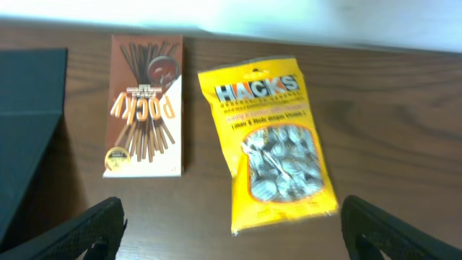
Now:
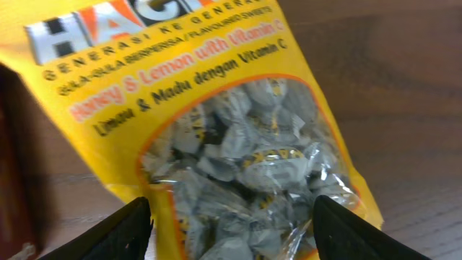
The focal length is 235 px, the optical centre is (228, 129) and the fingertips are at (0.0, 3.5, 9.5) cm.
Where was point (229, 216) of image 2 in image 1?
[269, 175]
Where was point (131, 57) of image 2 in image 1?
[248, 106]
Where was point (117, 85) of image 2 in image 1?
[242, 113]
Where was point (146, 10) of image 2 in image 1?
[254, 90]
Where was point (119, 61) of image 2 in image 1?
[244, 106]
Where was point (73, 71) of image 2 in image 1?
[229, 106]
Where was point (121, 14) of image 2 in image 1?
[246, 89]
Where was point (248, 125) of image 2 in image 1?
[283, 145]
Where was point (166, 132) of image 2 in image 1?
[252, 136]
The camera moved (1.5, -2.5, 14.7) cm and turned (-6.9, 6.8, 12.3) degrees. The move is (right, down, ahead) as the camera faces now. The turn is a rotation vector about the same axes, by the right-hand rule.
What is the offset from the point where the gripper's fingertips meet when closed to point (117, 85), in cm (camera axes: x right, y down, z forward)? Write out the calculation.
Same point in image 1: (242, 113)
Lens distortion: small
Corrected for the turn = (242, 113) rotated by (6.9, -6.8, -12.3) degrees = (207, 85)
Disparity in x = 207 − 117 = 90 px
Pixels from centre = 207 − 228 = -21 px
Depth = (focal length × move right − pixels from centre × move ahead) ÷ disparity = (235 × 1.5 − (-21) × 14.7) ÷ 90 = (352.5 − (-308.7)) ÷ 90 = 661.2 ÷ 90 = 7.3 cm
Right of the camera = (x − centre x) × depth ÷ focal length = (117 − 228) × 7.3 ÷ 235 = -3.4 cm
Down from the camera = (y − centre y) × depth ÷ focal length = (85 − 129) × 7.3 ÷ 235 = -1.4 cm
From the fingertips = (right, down, depth) − fingertips = (-3.4, -1.4, 7.3) − (0.0, 3.5, 9.5) = (-3.4, -4.9, -2.2) cm
Between the fingers? no
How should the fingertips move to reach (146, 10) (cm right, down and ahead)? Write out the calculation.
Same point in image 1: (254, 90)
Lens distortion: small
Corrected for the turn = (254, 90) rotated by (6.9, -6.8, -12.3) degrees = (214, 59)
Disparity in x = 214 − 146 = 68 px
Pixels from centre = 214 − 228 = -14 px
Depth = (focal length × move right − pixels from centre × move ahead) ÷ disparity = (235 × 1.5 − (-14) × 14.7) ÷ 68 = (352.5 − (-205.8)) ÷ 68 = 558.3 ÷ 68 = 8.2 cm
Right of the camera = (x − centre x) × depth ÷ focal length = (146 − 228) × 8.2 ÷ 235 = -2.9 cm
Down from the camera = (y − centre y) × depth ÷ focal length = (10 − 129) × 8.2 ÷ 235 = -4.2 cm
From the fingertips = (right, down, depth) − fingertips = (-2.9, -4.2, 8.2) − (0.0, 3.5, 9.5) = (-2.9, -7.7, -1.3) cm
Between the fingers? no
